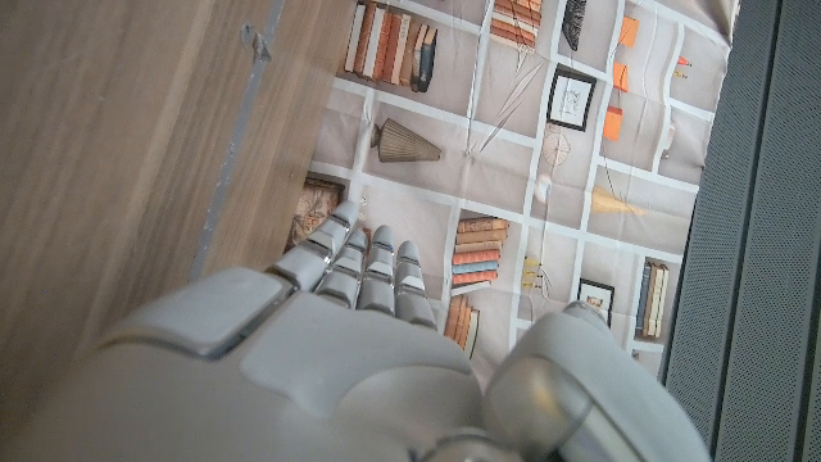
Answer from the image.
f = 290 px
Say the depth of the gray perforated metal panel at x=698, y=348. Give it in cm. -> 111.5cm
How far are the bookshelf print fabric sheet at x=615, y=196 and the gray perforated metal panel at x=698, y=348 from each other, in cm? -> 94.8cm
